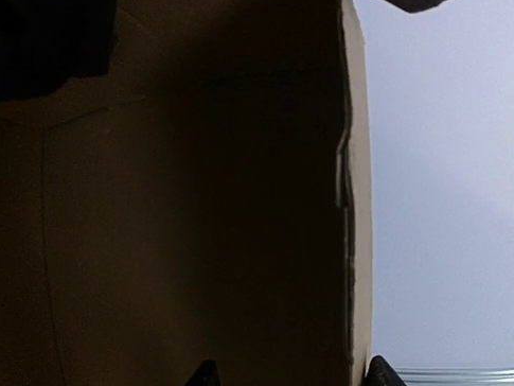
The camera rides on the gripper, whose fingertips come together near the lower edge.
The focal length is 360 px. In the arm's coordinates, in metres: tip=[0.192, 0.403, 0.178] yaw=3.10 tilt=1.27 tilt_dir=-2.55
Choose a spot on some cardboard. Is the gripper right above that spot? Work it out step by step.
Cardboard: at (159, 217)
Going straight down, the gripper lands at: (25, 313)
Error right in the picture ≈ 0.019 m
Error up in the picture ≈ 0.049 m
Picture right, in the arm's axes = (cos(yaw), sin(yaw)) = (cos(3.10), sin(3.10)) = (-0.999, 0.042)
Picture up, in the arm's axes = (-sin(yaw), cos(yaw)) = (-0.042, -0.999)
Move = error right · picture right + error up · picture up = 0.019 · (-0.999, 0.042) + 0.049 · (-0.042, -0.999) = (-0.021, -0.048) m
Target = tip + move = (0.192, 0.403) + (-0.021, -0.048) = (0.171, 0.355) m
Distance to move = √((-0.021)² + (-0.048)²) = 0.052 m
Lined up (within 0.02 m)? 0.052 ≥ 0.02, so no
